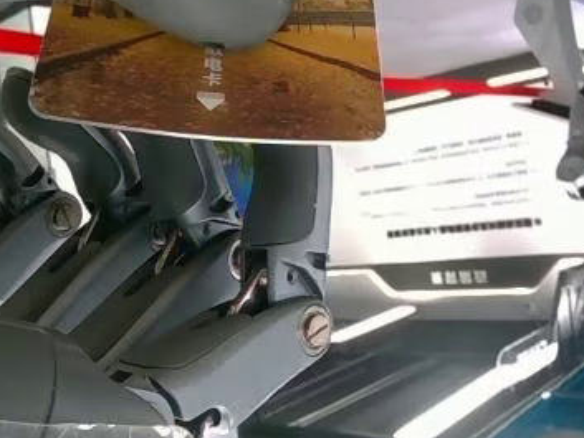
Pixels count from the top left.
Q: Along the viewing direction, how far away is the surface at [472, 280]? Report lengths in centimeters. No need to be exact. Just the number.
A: 738
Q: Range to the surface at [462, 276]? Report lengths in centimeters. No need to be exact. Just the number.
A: 744
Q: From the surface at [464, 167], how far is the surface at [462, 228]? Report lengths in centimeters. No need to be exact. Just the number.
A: 63
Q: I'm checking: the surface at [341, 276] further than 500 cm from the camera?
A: yes
